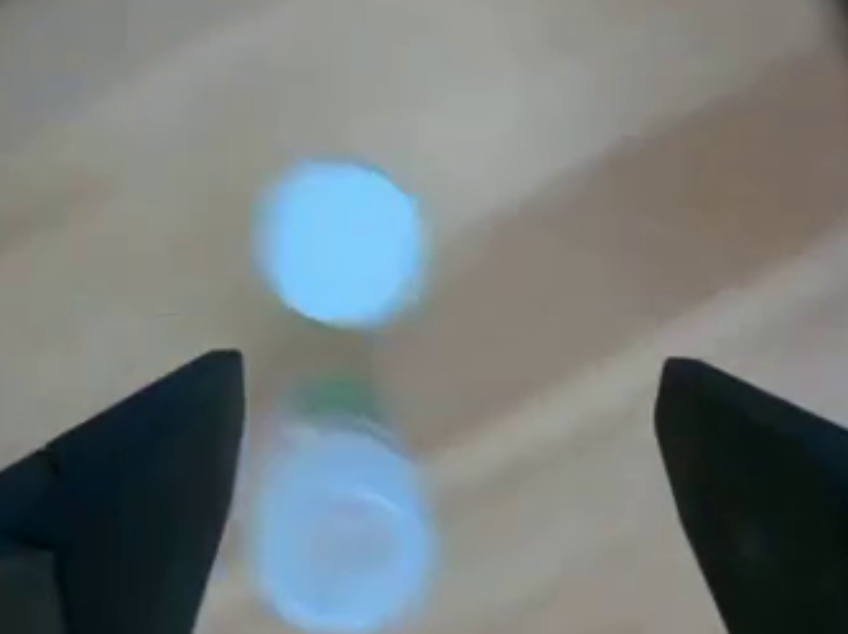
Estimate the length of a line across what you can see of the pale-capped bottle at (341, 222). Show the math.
Physical span ≈ 2.6 cm
Edge pixels: (341, 164), (341, 327)
Apparent span = 327 − 164 = 163 px
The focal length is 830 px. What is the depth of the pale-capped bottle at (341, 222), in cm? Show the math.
Depth = focal length × physical span / apparent span = 830 × 2.6 / 163 = 13.2 cm
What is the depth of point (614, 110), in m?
0.203
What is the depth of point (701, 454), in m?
0.092
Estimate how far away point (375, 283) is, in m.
0.135
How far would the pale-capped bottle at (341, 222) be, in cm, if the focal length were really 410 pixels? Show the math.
Depth = focal length × physical span / apparent span = 410 × 2.6 / 163 = 6.5 cm
